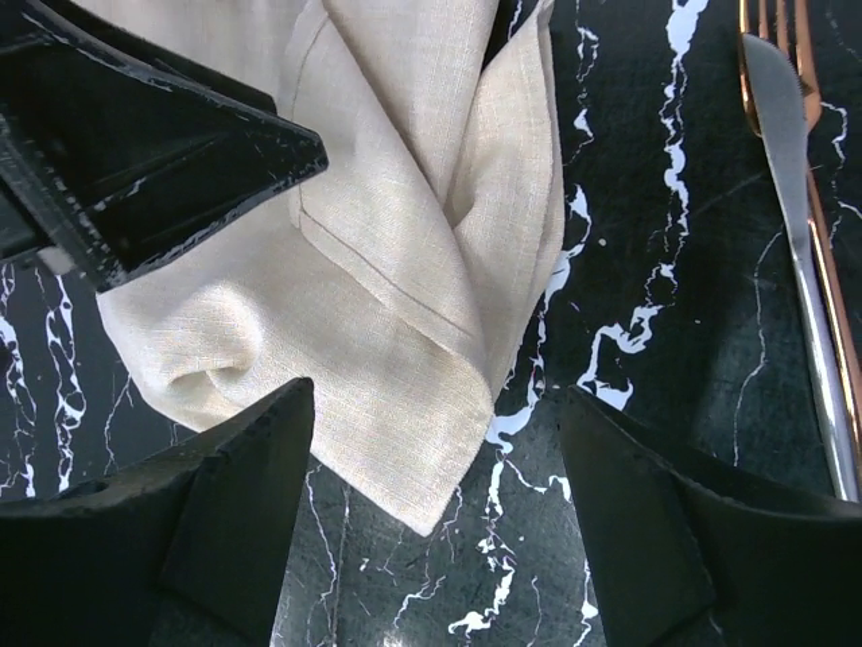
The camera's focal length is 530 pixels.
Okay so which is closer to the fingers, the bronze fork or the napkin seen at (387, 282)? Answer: The napkin.
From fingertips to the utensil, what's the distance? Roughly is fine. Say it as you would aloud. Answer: One hundred sixty-seven millimetres.
